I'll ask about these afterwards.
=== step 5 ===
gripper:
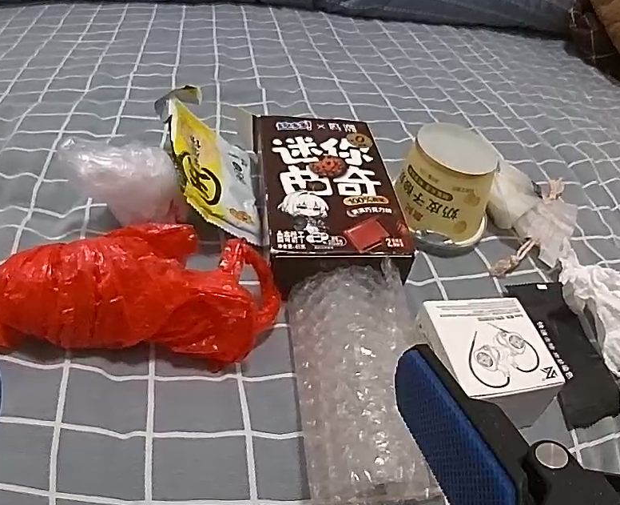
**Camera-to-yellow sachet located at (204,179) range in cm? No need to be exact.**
34 cm

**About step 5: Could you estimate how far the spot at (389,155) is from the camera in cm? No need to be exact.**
46 cm

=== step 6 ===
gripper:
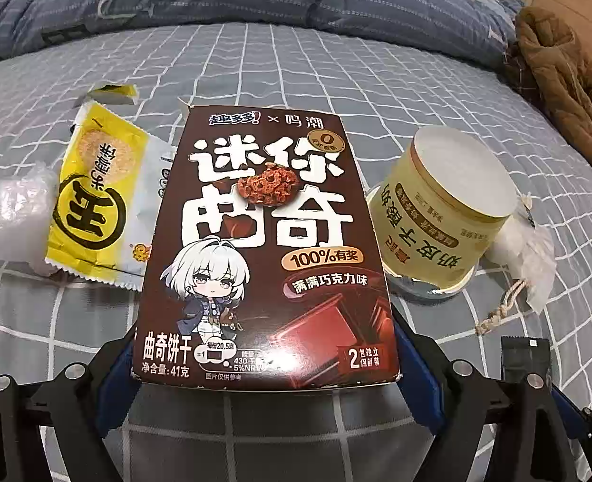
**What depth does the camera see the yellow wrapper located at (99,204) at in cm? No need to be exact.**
12 cm

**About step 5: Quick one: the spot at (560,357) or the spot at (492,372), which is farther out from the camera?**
The spot at (560,357)

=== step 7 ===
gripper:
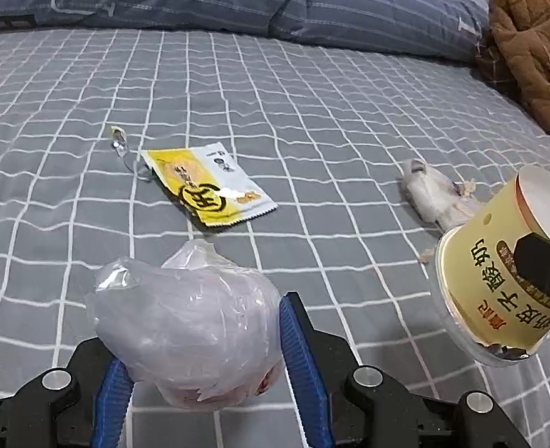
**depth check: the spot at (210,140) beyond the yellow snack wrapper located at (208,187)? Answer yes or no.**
Yes

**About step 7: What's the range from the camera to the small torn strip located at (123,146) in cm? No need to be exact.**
37 cm

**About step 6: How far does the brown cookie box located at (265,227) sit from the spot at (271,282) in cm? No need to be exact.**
2 cm

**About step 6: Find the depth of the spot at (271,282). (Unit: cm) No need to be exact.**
10 cm

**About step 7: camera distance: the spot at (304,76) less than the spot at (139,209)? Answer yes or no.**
No

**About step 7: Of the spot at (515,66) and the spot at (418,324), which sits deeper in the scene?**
The spot at (515,66)

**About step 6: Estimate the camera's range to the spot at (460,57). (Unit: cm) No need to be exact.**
61 cm

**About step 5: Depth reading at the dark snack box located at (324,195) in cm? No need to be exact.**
32 cm

